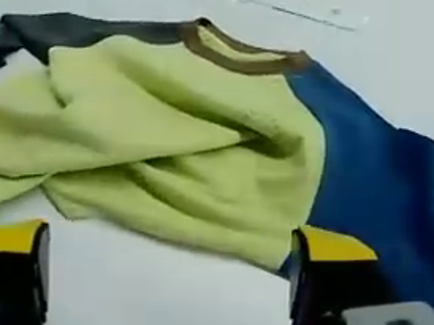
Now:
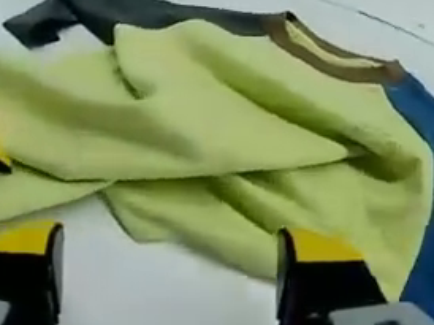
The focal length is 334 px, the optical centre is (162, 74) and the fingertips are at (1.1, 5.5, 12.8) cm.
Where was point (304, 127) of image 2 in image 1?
[205, 119]
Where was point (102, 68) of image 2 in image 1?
[40, 86]
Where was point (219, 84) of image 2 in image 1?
[136, 89]
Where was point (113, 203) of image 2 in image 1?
[49, 192]
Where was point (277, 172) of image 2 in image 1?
[177, 157]
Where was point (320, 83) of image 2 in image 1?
[225, 79]
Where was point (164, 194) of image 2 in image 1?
[88, 182]
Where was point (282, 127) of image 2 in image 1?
[185, 121]
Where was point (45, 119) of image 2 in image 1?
out of view
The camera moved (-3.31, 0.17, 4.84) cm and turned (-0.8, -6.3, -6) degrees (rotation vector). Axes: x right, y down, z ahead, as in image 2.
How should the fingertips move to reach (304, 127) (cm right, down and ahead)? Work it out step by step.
In image 1: (205, 119)
Lens distortion: too large to triangulate
Depth ≈ 19.6 cm
Right of the camera ≈ 9.0 cm
Down from the camera ≈ 3.4 cm
From the fingertips = (right, down, depth) - fingertips = (9.0, 3.4, 19.6) - (1.1, 5.5, 12.8) = (7.9, -2.1, 6.8) cm
Between the fingers? no
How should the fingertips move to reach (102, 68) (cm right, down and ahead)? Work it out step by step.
In image 1: (40, 86)
Lens distortion: too large to triangulate
Depth ≈ 26.1 cm
Right of the camera = (x - centre x) · depth / focal length = (102 - 162) · 26.1 / 334 = -4.7 cm
Down from the camera = (y - centre y) · depth / focal length = (68 - 74) · 26.1 / 334 = -0.5 cm
From the fingertips = (right, down, depth) - fingertips = (-4.7, -0.5, 26.1) - (1.1, 5.5, 12.8) = (-5.8, -6.0, 13.3) cm
Between the fingers? no
